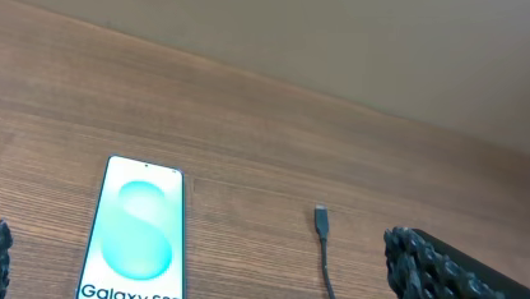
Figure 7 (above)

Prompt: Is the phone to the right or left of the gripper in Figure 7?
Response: Left.

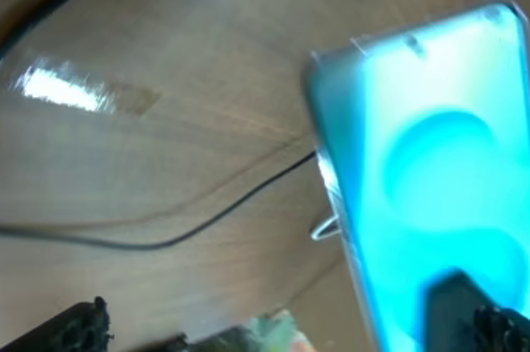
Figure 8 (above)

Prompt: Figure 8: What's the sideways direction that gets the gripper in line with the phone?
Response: Right.

